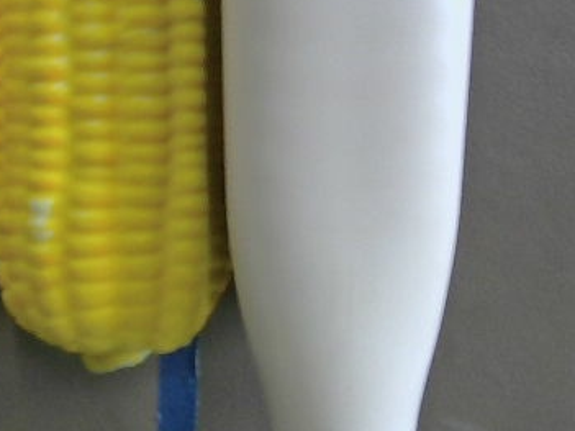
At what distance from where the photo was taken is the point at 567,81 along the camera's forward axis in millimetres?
168

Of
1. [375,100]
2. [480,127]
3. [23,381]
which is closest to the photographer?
[375,100]

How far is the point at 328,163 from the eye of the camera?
4.20 inches

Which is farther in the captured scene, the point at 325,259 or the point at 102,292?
the point at 102,292

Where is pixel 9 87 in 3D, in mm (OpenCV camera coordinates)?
(-48, -22, 129)

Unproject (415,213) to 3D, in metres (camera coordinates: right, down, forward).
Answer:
(0.018, 0.000, 0.109)

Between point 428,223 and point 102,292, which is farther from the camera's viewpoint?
point 102,292

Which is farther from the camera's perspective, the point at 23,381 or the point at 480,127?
the point at 23,381

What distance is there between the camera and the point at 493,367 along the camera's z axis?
184mm

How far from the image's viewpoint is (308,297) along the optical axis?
0.362ft

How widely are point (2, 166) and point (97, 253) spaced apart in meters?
0.023

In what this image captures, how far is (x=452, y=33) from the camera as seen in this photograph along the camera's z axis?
10.8cm

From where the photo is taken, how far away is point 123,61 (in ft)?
0.408

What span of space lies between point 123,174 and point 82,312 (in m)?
0.025

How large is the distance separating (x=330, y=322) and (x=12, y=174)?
6.1cm

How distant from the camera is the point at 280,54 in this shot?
0.107 meters

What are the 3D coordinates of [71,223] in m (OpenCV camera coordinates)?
(-0.037, 0.001, 0.128)

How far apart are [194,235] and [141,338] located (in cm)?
2.1

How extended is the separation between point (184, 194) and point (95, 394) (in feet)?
0.284

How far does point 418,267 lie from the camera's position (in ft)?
0.363

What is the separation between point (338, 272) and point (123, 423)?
4.26 inches

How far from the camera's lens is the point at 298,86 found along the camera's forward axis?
106 mm

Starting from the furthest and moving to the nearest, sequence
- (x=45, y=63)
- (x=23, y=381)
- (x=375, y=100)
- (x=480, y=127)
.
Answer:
(x=23, y=381), (x=480, y=127), (x=45, y=63), (x=375, y=100)
